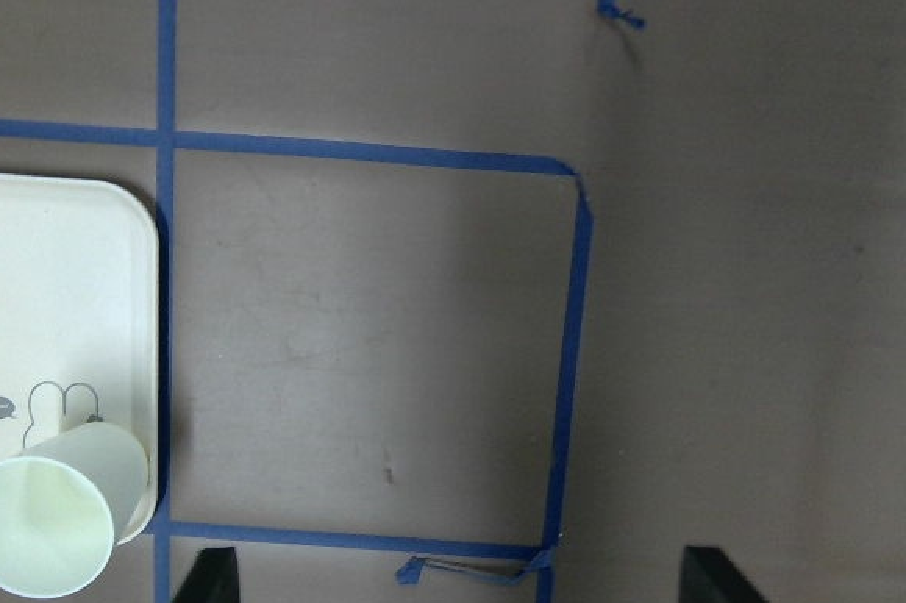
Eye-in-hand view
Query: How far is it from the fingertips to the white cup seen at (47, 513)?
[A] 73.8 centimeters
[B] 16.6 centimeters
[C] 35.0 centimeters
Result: C
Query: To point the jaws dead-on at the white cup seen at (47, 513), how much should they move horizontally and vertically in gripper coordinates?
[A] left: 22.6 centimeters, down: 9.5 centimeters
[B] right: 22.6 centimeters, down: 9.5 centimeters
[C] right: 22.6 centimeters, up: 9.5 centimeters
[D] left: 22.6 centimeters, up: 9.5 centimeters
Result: A
